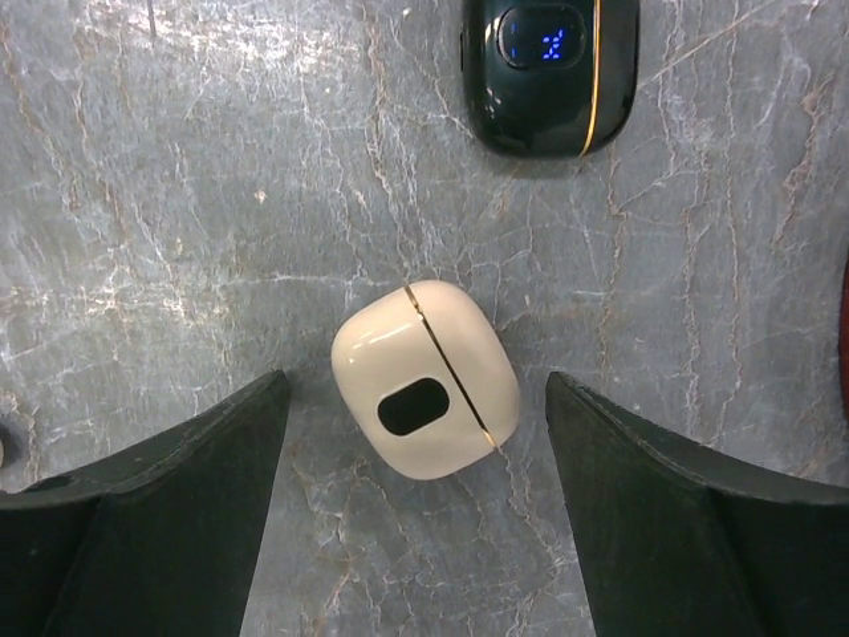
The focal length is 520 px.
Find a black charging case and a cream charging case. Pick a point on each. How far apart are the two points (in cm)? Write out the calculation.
Black charging case: pixel (549, 65), depth ≈ 12.3 cm
Cream charging case: pixel (426, 378), depth ≈ 13.4 cm
Difference in the image plane ≈ 8.1 cm
Depth difference = 13.4 - 12.3 = 1.1 cm
Straight-line distance = √(difference in the image plane² + depth difference²) = √(8.1² + 1.1²) = 8.2 cm
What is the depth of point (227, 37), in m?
0.13
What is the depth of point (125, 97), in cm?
13.3
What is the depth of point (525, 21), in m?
0.12
